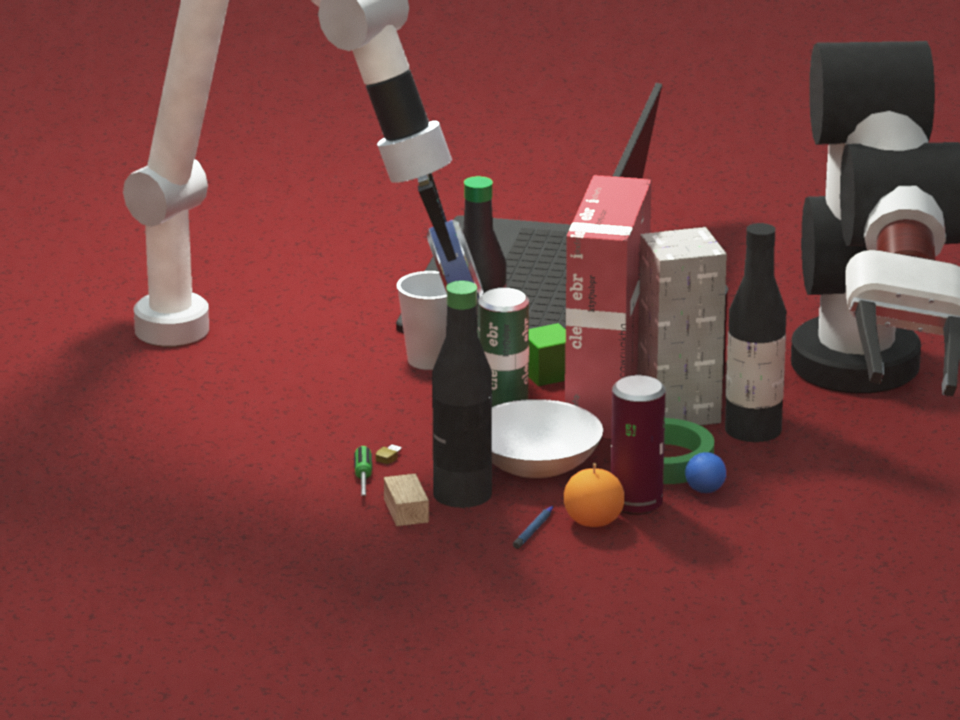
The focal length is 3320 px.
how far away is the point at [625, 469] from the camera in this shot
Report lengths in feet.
10.9 feet.
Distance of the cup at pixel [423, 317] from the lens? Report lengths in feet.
11.8 feet.
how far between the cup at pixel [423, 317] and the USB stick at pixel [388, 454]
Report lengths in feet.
0.7 feet.
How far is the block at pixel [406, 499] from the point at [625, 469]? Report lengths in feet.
0.7 feet.
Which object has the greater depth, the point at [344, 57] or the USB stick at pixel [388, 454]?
The point at [344, 57].
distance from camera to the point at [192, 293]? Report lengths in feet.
12.3 feet.
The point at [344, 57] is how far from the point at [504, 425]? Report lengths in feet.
3.8 feet.
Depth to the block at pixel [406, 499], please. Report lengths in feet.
10.9 feet.
